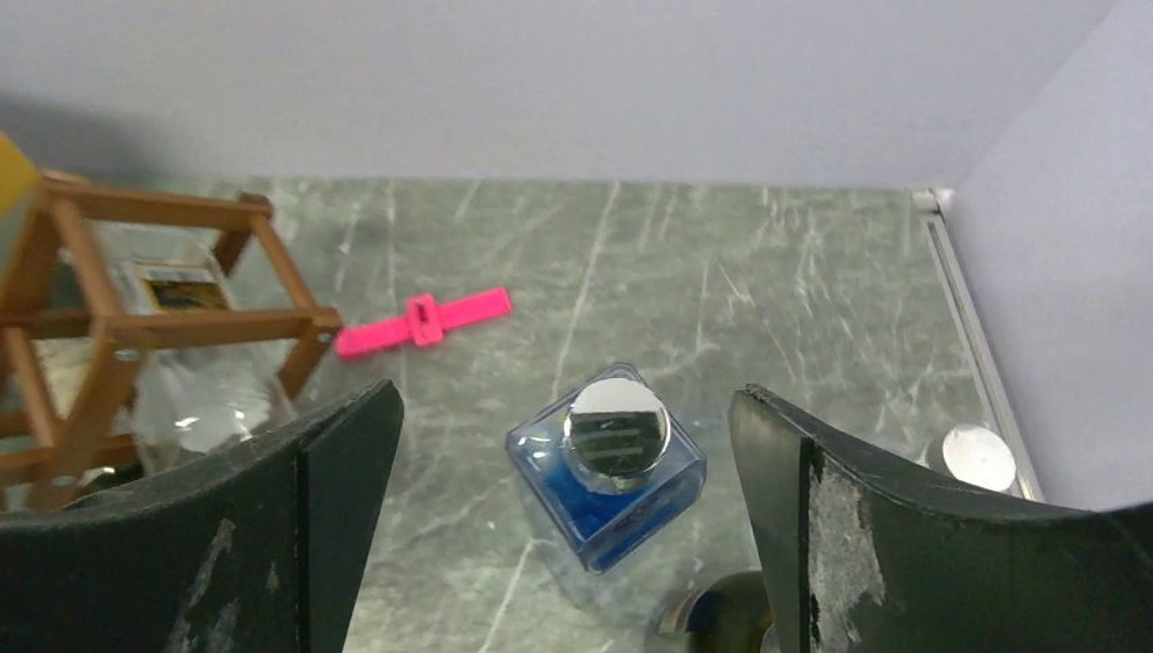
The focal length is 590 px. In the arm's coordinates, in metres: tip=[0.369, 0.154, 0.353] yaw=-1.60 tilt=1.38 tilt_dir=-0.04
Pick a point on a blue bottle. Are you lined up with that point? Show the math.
Blue bottle: at (607, 456)
Spot straight below the gripper: (563, 463)
Offset right in the image ≈ 0.014 m
Offset up in the image ≈ -0.001 m
Image right, in the arm's axes = (cos(yaw), sin(yaw)) = (cos(-1.60), sin(-1.60)) = (-0.029, -1.000)
Image up, in the arm's axes = (-sin(yaw), cos(yaw)) = (1.000, -0.029)
Move = offset right × image right + offset up × image up = 0.014 × (-0.029, -1.000) + (-0.001) × (1.000, -0.029) = (-0.001, -0.014) m
New position = tip + move = (0.369, 0.154) + (-0.001, -0.014) = (0.368, 0.140) m
Length of the move = √((-0.001)² + (-0.014)²) = 0.014 m
Lined up (within 0.02 m)? 0.014 < 0.02, so yes
